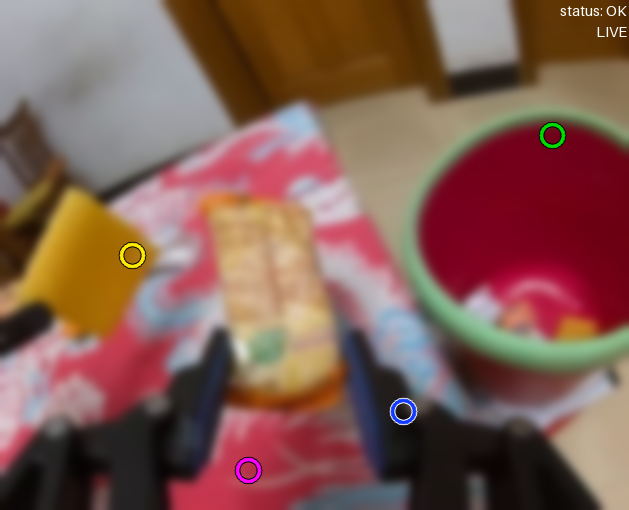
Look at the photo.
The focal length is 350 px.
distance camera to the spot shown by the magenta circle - 0.16 metres
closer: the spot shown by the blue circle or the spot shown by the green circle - The spot shown by the blue circle
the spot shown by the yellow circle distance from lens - 0.20 metres
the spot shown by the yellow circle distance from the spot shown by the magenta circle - 0.15 metres
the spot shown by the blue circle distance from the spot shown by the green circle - 0.33 metres
